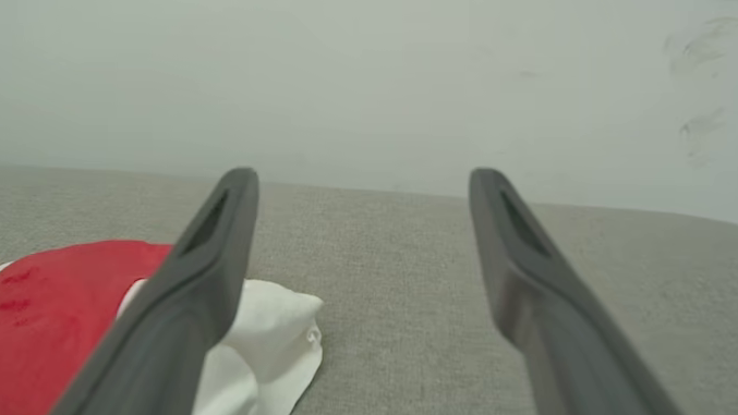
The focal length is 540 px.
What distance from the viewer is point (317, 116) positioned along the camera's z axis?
652 mm

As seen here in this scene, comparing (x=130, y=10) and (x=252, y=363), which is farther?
(x=130, y=10)

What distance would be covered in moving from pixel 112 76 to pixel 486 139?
0.48m

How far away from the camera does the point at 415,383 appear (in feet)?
0.93

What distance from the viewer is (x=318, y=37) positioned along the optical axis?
0.60 metres

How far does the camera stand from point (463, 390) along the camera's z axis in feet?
0.93

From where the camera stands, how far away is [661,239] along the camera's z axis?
43.4 centimetres

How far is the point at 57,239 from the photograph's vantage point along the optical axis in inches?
15.26

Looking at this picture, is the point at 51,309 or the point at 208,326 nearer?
the point at 208,326

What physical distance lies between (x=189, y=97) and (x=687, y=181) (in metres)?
0.63

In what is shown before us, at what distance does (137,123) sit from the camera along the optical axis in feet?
2.23

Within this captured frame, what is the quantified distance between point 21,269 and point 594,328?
0.933 feet

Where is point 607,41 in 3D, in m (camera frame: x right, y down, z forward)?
(0.267, -0.185, 0.579)

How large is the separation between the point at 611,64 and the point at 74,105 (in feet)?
2.19

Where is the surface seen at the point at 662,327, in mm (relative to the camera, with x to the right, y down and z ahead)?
(180, 73, 334)

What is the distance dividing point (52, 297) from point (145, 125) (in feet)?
1.54

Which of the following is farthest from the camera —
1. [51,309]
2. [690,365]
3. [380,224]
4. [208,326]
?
[380,224]

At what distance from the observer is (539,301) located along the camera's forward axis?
3.14 inches

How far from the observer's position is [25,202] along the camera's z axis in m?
0.44

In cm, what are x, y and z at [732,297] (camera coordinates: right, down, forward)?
(24.6, 6.1, 36.6)

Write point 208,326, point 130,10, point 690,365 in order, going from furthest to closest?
point 130,10 → point 690,365 → point 208,326

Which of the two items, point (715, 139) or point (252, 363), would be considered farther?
point (715, 139)
